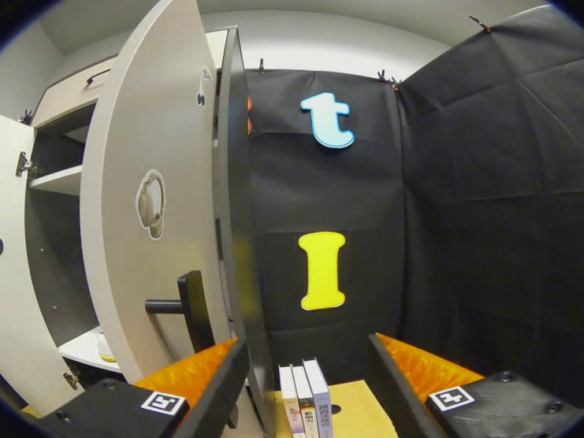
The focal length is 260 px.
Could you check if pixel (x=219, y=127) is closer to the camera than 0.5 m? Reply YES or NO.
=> YES
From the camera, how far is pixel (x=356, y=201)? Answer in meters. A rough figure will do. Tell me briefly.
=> The camera is separated from pixel (x=356, y=201) by 0.93 m.
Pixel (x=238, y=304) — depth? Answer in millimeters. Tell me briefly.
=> Pixel (x=238, y=304) is at a depth of 340 mm.
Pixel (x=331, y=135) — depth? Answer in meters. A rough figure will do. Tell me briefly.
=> From the lens, pixel (x=331, y=135) is about 0.91 m away.
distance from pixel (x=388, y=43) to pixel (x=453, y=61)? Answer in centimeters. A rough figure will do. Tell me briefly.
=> As the crow flies, pixel (x=388, y=43) to pixel (x=453, y=61) is 67 cm.
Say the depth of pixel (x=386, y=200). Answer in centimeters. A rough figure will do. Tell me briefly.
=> Measured from the camera, pixel (x=386, y=200) is 95 cm away.
